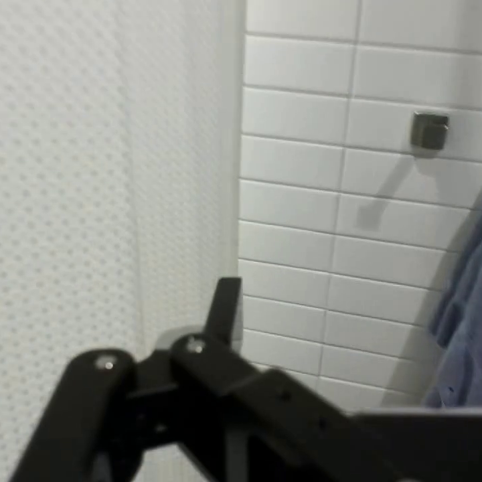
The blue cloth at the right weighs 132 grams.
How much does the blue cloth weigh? 132 grams
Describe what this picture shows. A black robot gripper is in front of a white textured curtain and a white tiled wall that has a small square metal hook on it, with a blue cloth hanging at the right edge.
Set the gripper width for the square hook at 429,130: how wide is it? approx. 6.1cm
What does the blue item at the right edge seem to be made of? It seems to be made of soft fabric.
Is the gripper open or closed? I can't tell for sure, because only part of the black gripper is clearly in view.
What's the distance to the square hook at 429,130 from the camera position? approx. 83.2cm
